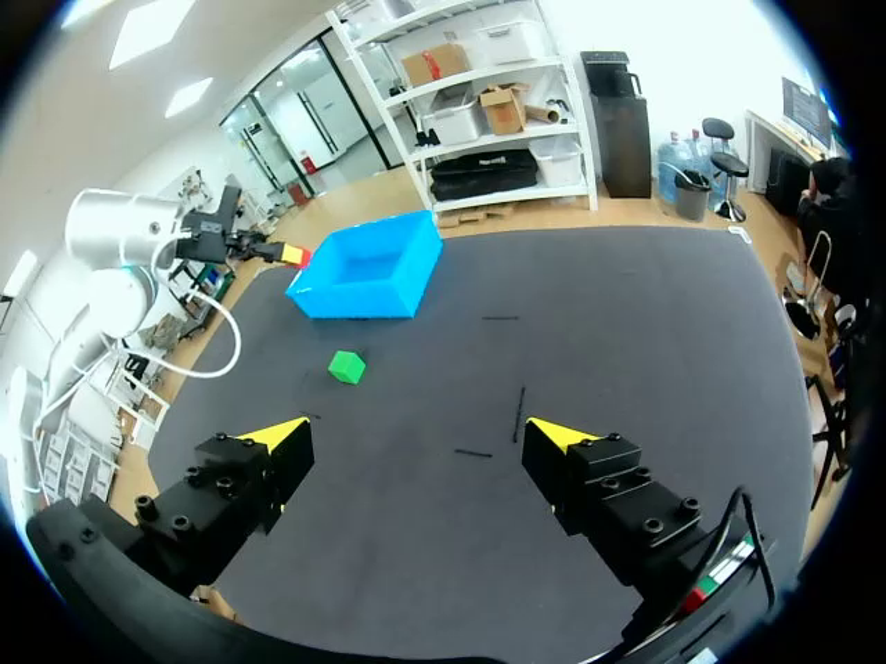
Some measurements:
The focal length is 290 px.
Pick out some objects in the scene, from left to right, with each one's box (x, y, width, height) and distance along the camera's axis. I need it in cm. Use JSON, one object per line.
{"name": "blue plastic bin", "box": [287, 210, 155, 108], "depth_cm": 51.8}
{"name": "green cube", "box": [328, 350, 37, 35], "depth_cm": 35.2}
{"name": "white metal shelf", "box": [410, 120, 169, 42], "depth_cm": 127.1}
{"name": "white plastic storage box", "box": [422, 84, 64, 61], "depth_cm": 130.7}
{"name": "black bag", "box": [431, 149, 106, 52], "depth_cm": 173.6}
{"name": "white metal shelf", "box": [433, 178, 155, 34], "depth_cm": 160.2}
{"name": "cardboard box", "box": [480, 83, 47, 53], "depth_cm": 118.3}
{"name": "white plastic storage box", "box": [529, 136, 54, 51], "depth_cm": 139.8}
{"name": "black cabinet", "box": [591, 95, 61, 103], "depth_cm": 111.0}

